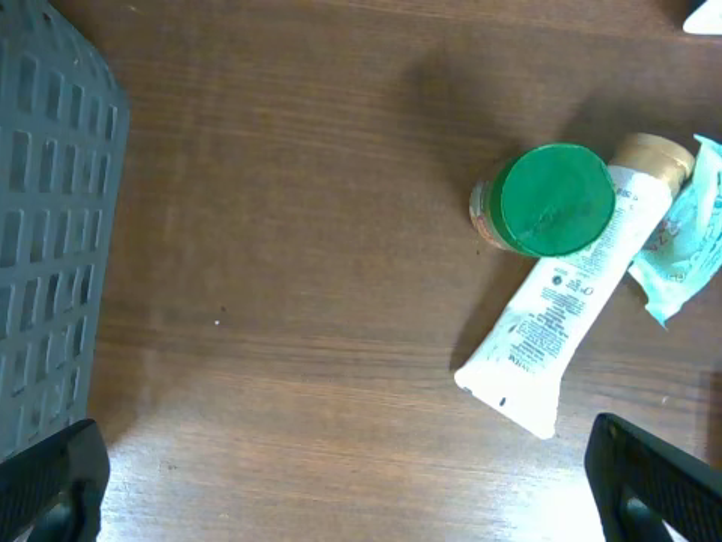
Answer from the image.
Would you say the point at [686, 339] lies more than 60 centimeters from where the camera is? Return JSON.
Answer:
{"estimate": false}
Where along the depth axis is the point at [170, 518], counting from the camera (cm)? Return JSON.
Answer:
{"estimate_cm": 38.8}
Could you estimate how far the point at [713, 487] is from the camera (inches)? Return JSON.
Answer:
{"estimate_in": 2.7}
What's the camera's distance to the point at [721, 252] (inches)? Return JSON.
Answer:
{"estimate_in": 12.6}
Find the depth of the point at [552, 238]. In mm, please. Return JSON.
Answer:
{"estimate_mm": 282}
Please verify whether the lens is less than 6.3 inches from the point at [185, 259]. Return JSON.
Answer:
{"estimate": false}
